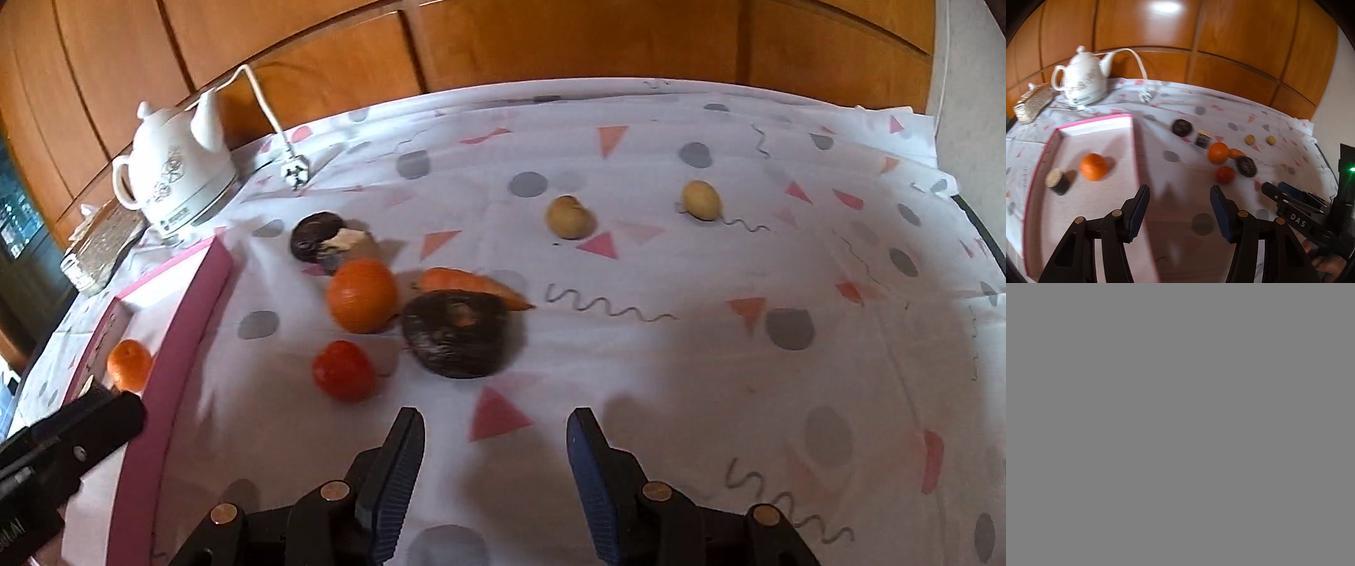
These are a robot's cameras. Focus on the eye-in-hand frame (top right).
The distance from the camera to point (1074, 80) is 25 cm.
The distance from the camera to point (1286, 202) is 10 cm.
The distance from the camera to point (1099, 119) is 24 cm.
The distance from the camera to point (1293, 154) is 31 cm.
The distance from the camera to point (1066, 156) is 19 cm.
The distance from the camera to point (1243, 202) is 18 cm.
